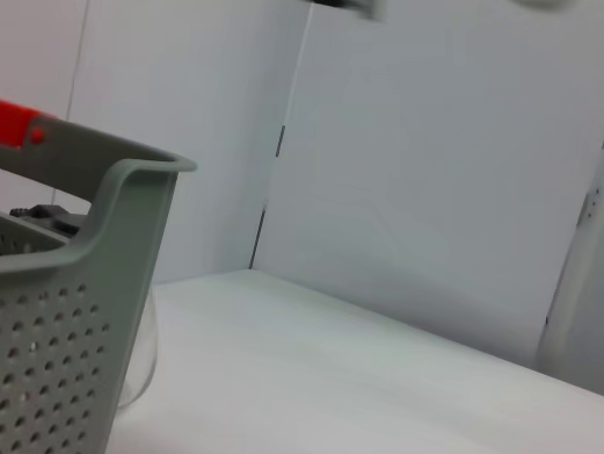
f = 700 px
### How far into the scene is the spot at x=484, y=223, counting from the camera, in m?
0.878 m

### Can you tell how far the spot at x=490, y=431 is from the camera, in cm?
62.3 cm

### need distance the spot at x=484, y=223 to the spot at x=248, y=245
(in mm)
315 mm

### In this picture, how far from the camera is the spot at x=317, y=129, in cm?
95.3 cm

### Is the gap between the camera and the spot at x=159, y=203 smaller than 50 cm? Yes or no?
Yes

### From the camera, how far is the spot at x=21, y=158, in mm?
399 mm

